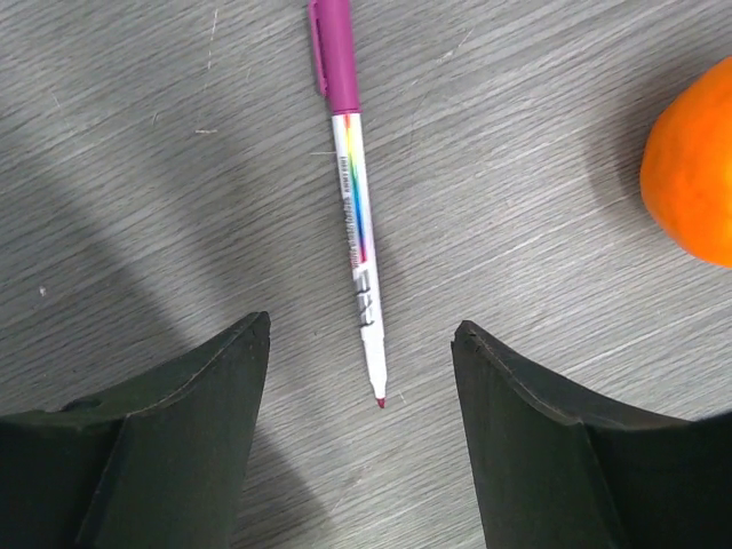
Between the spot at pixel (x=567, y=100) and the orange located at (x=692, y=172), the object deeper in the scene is the spot at pixel (x=567, y=100).
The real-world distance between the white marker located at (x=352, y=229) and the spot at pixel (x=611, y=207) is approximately 11 cm.
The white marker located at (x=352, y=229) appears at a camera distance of 18 cm.
